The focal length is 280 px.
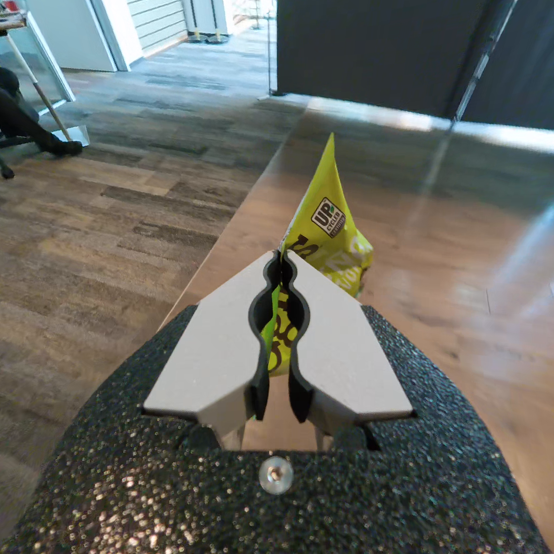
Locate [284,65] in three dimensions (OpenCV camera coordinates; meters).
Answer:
(0.076, -2.054, 2.775)

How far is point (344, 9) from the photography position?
2.277 metres

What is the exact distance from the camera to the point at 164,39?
419.9 centimetres

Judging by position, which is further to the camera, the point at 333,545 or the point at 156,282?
the point at 156,282

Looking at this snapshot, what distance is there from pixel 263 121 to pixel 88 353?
241.1 centimetres

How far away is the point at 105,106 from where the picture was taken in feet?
9.736

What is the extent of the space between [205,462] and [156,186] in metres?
2.276

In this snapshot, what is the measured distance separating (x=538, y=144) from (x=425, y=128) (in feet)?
2.875

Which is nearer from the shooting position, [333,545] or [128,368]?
[333,545]

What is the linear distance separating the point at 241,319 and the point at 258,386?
0.026 m

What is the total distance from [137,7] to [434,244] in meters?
4.686

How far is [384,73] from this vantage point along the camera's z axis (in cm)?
242.8

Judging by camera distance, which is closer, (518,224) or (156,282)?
(156,282)

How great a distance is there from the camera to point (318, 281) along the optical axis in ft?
0.362

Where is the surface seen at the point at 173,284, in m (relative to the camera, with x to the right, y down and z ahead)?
(-0.544, 0.042, 1.469)

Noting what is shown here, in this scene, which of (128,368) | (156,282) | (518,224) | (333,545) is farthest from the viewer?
(518,224)

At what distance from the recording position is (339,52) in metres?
2.482

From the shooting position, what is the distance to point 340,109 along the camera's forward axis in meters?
2.813

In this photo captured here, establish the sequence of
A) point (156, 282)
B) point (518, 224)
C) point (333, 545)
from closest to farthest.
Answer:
1. point (333, 545)
2. point (156, 282)
3. point (518, 224)

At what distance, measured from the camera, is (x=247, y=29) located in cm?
487.4

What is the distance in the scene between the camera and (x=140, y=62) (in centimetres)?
385.8

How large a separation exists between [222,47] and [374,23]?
289.7cm

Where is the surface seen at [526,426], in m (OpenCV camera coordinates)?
(0.921, 0.556, 1.015)
